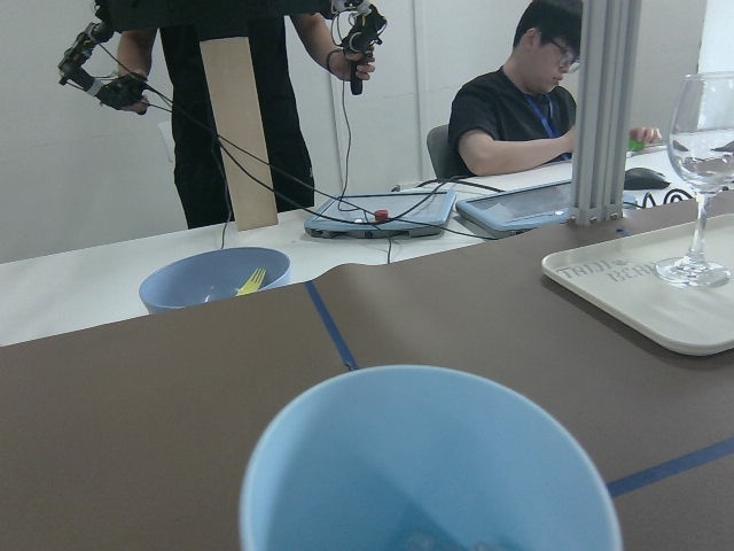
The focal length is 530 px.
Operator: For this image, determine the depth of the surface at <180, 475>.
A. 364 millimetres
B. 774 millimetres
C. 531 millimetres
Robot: A. 364 millimetres
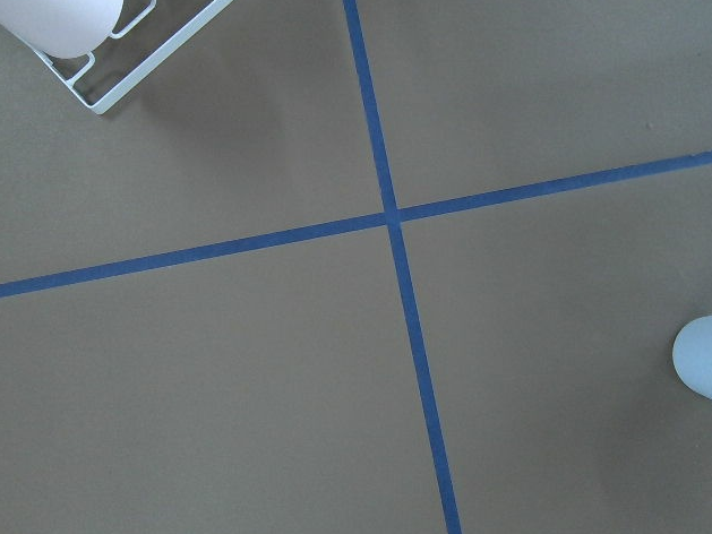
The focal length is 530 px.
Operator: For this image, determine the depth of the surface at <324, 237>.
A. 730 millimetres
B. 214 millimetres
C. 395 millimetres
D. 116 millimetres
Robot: C. 395 millimetres
